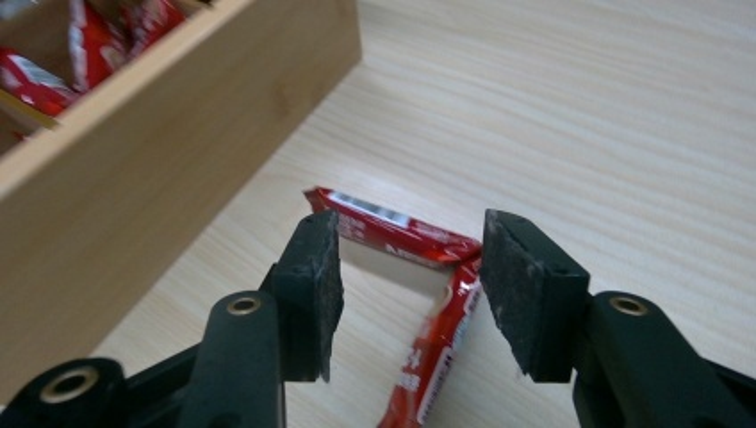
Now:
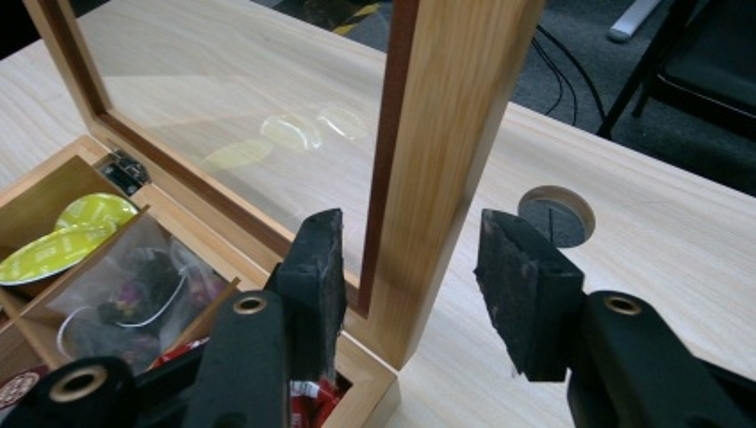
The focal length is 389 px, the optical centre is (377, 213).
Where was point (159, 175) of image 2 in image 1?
out of view
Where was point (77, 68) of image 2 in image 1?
out of view
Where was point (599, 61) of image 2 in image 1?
out of view
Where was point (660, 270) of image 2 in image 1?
out of view
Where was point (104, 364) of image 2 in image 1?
on the gripper
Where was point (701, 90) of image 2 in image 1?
out of view
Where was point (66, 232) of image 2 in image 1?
out of view
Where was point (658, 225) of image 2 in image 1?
out of view
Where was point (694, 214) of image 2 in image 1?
out of view
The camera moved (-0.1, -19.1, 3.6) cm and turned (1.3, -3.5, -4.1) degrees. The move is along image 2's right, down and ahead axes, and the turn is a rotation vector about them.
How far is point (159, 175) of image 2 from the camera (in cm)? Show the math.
Match in image 1: out of view, so can't triangulate
Depth by eye ~ 19.5 cm
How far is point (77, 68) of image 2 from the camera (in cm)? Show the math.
Match in image 1: out of view, so can't triangulate
Depth by eye ~ 19.3 cm
